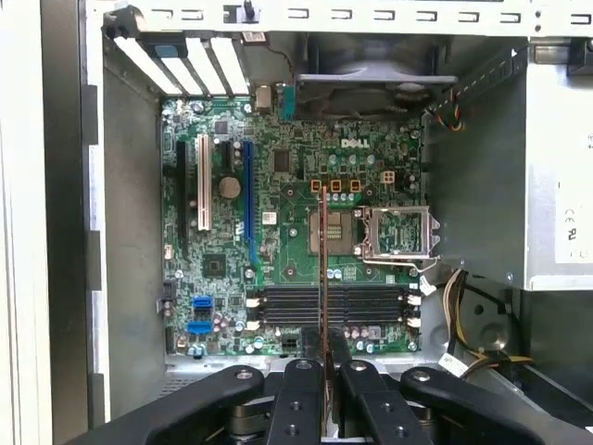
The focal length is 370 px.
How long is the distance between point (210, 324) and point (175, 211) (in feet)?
0.365

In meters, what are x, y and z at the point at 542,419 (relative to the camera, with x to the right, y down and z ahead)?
(0.058, 0.046, 0.085)

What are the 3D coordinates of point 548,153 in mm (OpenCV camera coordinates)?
(144, -42, 208)

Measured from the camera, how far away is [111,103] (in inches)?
10.05

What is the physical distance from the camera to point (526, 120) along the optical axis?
8.17 inches

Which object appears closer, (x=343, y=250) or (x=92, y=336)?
(x=92, y=336)

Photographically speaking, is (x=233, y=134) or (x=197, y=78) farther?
(x=233, y=134)

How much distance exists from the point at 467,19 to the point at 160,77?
22.6cm

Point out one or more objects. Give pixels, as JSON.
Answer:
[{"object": "ram", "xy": [323, 269]}]

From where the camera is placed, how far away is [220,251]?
0.347 meters

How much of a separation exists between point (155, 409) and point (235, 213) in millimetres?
262

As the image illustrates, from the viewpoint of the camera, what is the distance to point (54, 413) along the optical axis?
19.0cm

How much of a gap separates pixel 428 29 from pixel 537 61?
7.1 cm

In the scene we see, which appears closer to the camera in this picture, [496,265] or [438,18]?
[438,18]

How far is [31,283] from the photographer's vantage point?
35.2 cm

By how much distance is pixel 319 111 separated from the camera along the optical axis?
0.275m

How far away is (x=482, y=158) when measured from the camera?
25.6 cm

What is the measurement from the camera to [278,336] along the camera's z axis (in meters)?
0.351
